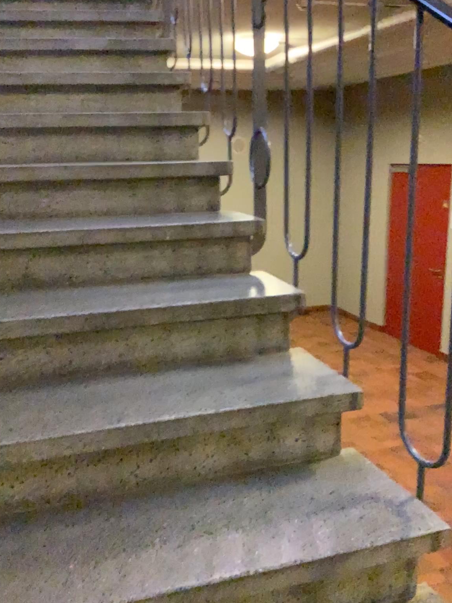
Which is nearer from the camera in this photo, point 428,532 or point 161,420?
point 428,532

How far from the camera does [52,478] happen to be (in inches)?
50.2

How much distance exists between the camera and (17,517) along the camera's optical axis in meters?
1.24

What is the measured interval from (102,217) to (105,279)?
0.27 metres

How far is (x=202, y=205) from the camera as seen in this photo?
6.86 ft

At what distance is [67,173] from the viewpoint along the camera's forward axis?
2010 mm

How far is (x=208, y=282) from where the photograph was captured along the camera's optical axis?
5.90 feet

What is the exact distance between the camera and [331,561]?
1125mm

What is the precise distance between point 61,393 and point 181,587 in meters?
0.56

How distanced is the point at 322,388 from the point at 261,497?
0.28 m

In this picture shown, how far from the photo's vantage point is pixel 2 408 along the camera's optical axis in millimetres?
1348

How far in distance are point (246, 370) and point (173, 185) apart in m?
0.82

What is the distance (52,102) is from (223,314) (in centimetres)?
124

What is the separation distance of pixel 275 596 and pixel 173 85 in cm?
194

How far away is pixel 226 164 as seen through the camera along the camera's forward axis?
213 centimetres

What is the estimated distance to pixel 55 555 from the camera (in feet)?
3.65

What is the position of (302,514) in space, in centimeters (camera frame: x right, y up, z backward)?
(15, -42, -123)

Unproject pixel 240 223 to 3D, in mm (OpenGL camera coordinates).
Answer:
(44, 233, -1880)

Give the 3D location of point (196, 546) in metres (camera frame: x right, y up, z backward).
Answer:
(-0.05, -0.44, -1.13)

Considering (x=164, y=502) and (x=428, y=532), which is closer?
(x=428, y=532)
